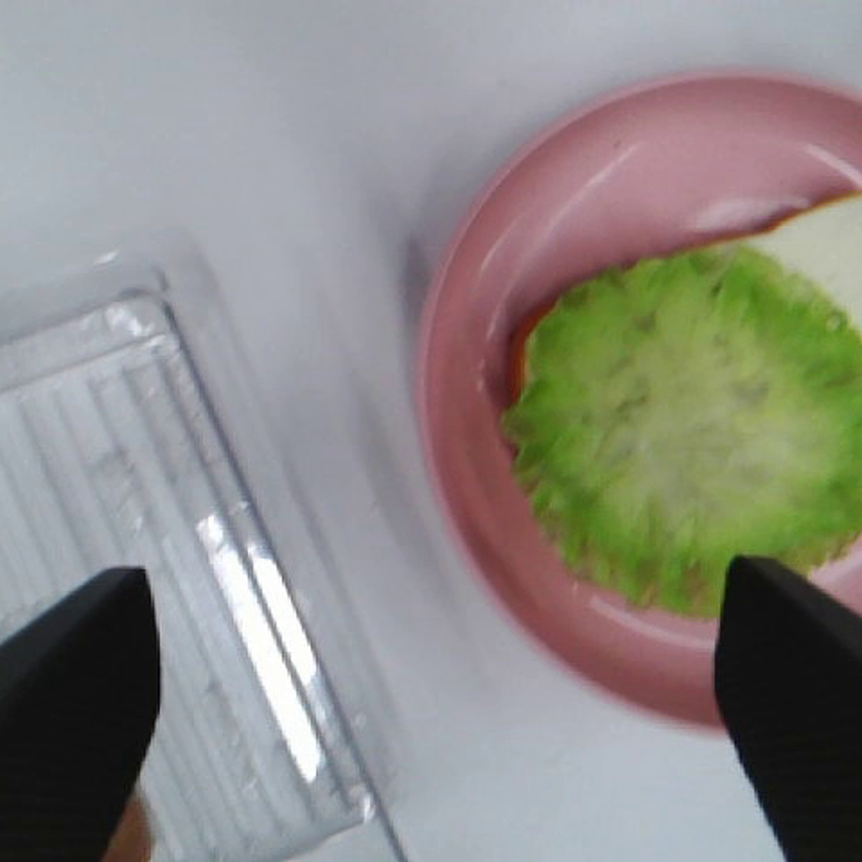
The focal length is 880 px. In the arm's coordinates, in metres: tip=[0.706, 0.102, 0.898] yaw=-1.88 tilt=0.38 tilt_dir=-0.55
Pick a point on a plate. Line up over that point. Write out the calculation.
Plate: pixel (667, 166)
Spot straight below the gripper: (376, 492)
Gap right in the picture ≈ 0.093 m
Gap up in the picture ≈ 0.107 m
Picture right, in the arm's axes = (cos(yaw), sin(yaw)) = (cos(-1.88), sin(-1.88)) = (-0.304, -0.953)
Picture up, in the arm's axes = (-sin(yaw), cos(yaw)) = (0.953, -0.304)
Move = gap right × picture right + gap up × picture up = 0.093 × (-0.304, -0.953) + 0.107 × (0.953, -0.304) = (0.074, -0.121) m
Target = tip + move = (0.706, 0.102) + (0.074, -0.121) = (0.780, -0.019) m
Length of the move = √(0.074² + (-0.121)²) = 0.142 m
Lined up before moving (within 0.02 m)? 0.142 ≥ 0.02, so no
